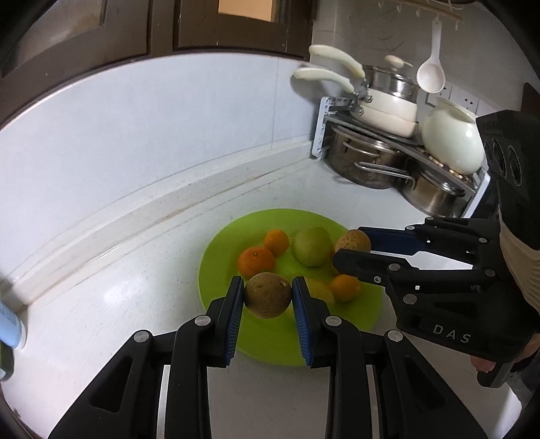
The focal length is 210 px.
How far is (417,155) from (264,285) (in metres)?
0.398

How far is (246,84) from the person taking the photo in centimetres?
28.8

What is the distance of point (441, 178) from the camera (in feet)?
1.042

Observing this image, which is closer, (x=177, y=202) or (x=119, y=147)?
(x=119, y=147)

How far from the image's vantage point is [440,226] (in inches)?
4.78

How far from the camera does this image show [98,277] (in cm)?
21.8

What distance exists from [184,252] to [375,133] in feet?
1.368

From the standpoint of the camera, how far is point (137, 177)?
25.3 centimetres

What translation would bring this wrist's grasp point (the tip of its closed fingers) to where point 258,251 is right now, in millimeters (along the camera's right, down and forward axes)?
(-10, -10, 98)

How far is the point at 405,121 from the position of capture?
320 millimetres

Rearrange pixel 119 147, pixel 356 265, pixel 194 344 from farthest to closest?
1. pixel 119 147
2. pixel 356 265
3. pixel 194 344

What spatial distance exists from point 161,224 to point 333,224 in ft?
0.886

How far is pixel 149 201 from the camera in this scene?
0.277m

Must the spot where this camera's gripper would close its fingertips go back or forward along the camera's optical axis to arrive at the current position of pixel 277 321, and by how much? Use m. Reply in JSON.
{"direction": "forward", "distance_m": 0.072}

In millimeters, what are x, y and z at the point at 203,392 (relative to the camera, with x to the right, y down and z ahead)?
(-19, 49, 46)

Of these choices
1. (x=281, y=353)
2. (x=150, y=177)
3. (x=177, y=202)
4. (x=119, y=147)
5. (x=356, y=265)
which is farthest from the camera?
(x=177, y=202)

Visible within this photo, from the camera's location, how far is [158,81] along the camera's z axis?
19.3cm

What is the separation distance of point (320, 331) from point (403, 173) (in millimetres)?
447

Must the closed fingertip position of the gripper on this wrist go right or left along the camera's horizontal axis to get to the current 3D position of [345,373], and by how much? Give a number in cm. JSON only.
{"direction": "right", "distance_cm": 2.4}

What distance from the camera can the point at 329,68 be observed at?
1.277 ft

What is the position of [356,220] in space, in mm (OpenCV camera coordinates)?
(158, -15, 344)

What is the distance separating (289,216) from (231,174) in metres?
0.140

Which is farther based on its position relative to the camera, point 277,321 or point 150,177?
point 150,177

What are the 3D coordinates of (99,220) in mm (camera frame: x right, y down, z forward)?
(-247, -12, 231)

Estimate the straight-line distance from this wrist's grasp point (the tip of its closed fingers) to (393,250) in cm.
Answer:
9.9

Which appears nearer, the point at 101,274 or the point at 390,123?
the point at 101,274

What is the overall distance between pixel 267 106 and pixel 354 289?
0.346 meters
